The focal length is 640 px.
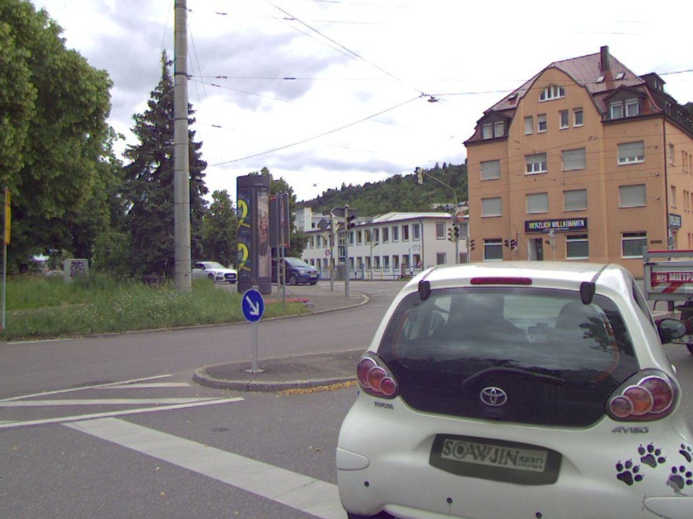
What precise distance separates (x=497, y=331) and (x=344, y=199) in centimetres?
2088

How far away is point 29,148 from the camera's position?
59.9ft

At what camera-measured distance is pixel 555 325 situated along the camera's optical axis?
10.4 feet

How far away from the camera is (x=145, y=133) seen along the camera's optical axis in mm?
30751

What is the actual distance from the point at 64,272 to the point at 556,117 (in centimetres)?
4045

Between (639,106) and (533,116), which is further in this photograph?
(533,116)

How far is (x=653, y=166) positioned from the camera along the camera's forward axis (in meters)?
50.2

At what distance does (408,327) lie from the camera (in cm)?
389

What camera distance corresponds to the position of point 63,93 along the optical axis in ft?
58.2

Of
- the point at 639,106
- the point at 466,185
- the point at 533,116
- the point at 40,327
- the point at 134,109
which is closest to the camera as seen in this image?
the point at 40,327

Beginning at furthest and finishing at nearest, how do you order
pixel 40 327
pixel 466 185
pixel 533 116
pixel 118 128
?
pixel 466 185 > pixel 533 116 > pixel 118 128 > pixel 40 327

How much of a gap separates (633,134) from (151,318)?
1780 inches

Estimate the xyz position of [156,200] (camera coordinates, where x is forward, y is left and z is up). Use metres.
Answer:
(30.53, 9.38, 2.81)

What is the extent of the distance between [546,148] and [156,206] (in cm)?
3482

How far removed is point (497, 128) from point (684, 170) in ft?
53.0

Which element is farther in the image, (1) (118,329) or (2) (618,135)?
(2) (618,135)

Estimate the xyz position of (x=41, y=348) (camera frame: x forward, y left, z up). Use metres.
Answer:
(11.12, 5.53, -1.55)

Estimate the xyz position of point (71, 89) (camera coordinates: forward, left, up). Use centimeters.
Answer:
(1765, 795, 473)

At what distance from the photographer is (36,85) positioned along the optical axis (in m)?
17.7

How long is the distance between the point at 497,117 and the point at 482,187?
19.6 feet

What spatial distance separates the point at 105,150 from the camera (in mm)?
45017

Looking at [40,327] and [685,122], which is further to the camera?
[685,122]

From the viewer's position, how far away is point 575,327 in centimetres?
308
